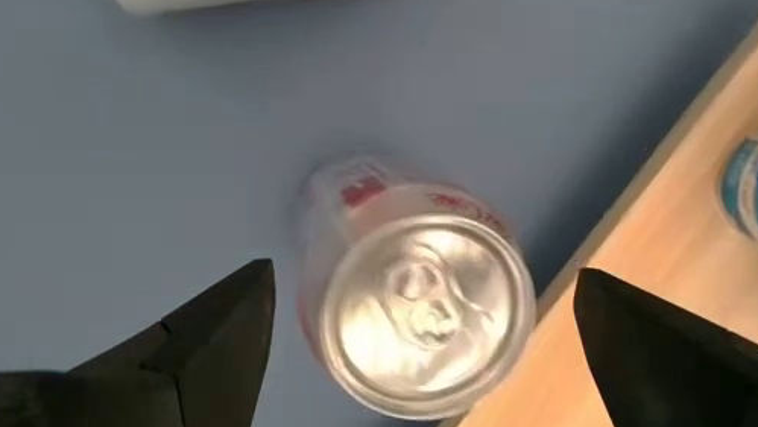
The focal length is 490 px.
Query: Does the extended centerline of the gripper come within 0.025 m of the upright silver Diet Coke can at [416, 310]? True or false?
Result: true
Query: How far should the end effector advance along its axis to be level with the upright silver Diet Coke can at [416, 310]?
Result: 1.3 cm
